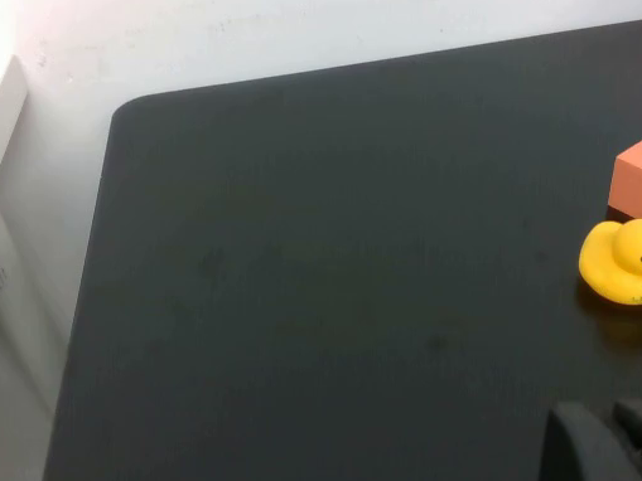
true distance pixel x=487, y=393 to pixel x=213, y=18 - 423 mm.
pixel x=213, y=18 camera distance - 665 mm.
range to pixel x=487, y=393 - 388 mm.
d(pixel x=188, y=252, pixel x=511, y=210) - 214 mm.
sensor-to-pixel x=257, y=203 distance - 544 mm.
